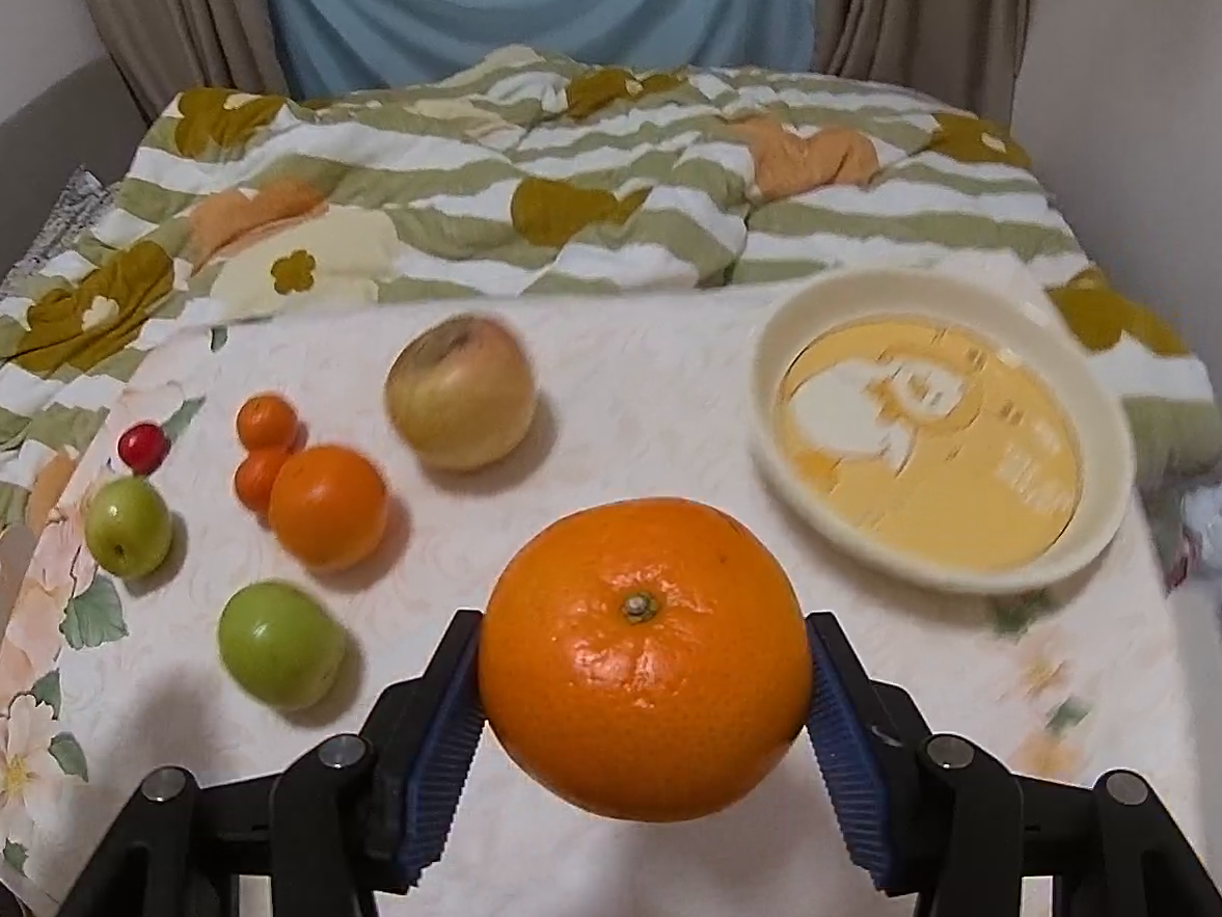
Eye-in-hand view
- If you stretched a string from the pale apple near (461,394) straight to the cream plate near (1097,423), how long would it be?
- about 12.1in
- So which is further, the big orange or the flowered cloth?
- the flowered cloth
